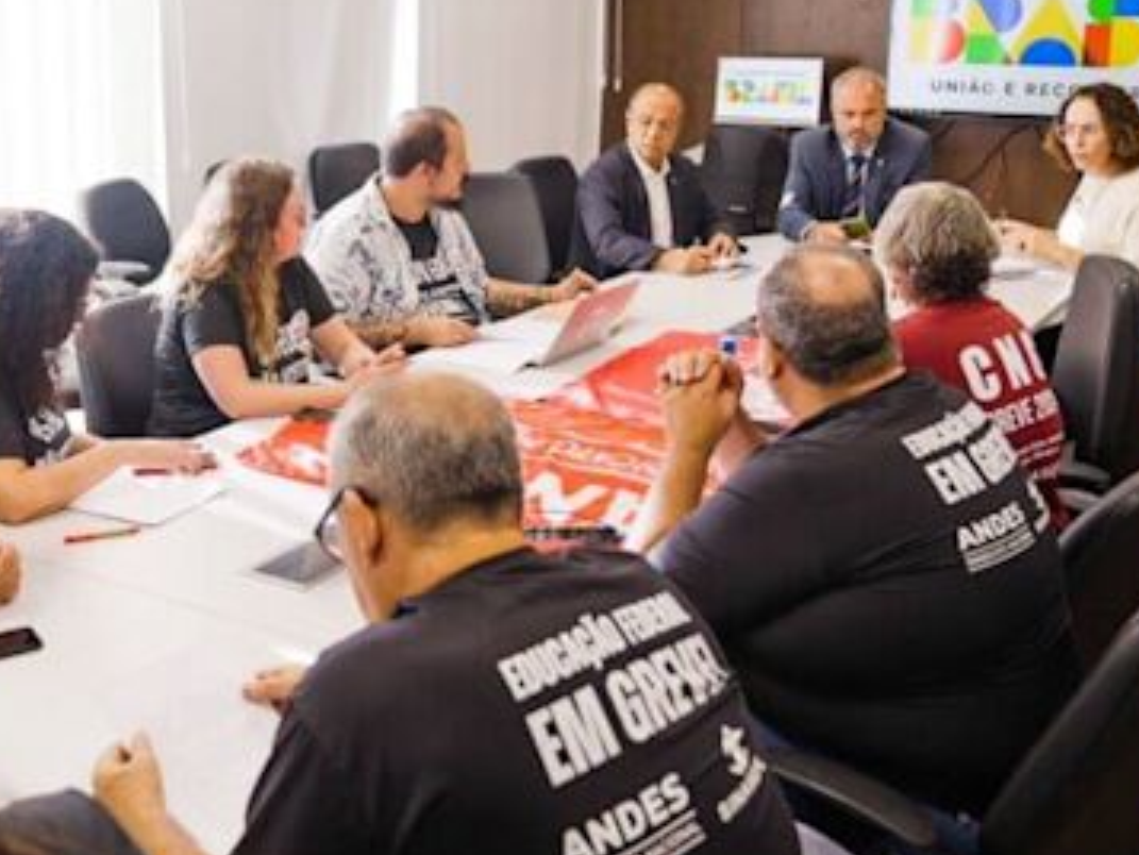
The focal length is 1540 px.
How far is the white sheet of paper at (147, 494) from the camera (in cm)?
260.0
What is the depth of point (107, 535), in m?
2.430
